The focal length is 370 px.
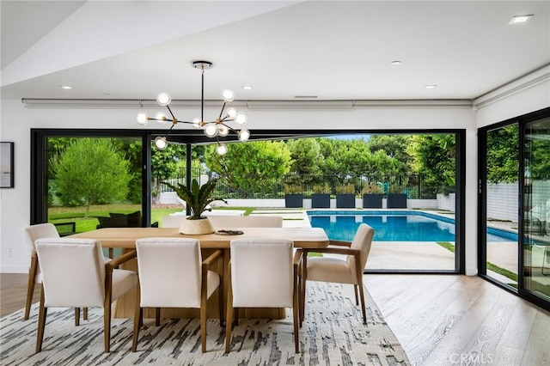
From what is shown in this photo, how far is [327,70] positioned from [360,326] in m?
2.42

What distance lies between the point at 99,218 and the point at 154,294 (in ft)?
9.84

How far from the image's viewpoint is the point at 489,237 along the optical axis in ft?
16.1

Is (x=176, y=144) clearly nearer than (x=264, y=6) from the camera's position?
No

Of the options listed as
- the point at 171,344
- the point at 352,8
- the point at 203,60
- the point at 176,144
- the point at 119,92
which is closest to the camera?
the point at 352,8

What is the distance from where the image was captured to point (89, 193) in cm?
522

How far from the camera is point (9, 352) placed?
2.65 m

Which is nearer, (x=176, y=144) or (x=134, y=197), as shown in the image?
(x=134, y=197)

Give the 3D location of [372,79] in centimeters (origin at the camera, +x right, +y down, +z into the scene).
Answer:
(106, -112, 396)

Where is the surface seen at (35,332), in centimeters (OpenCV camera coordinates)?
(-197, 123, 301)

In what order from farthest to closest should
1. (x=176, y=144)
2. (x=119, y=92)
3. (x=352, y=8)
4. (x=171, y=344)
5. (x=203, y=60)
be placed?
1. (x=176, y=144)
2. (x=119, y=92)
3. (x=203, y=60)
4. (x=171, y=344)
5. (x=352, y=8)

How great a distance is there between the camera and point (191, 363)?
2.50 meters

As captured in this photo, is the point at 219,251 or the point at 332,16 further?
the point at 219,251

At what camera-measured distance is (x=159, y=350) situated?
8.91 feet

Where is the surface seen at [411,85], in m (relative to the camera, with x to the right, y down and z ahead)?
(1.57, -1.13, 4.21)

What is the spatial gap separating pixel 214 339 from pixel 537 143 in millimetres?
3718

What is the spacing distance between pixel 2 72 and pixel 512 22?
16.0 ft

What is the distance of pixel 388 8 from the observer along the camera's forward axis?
232 centimetres

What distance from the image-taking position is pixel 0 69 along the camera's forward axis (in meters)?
3.97

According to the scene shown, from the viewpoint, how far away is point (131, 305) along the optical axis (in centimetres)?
341

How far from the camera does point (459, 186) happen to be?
5027 millimetres

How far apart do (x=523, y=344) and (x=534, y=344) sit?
0.09m

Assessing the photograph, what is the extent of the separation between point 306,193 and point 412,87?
288 inches
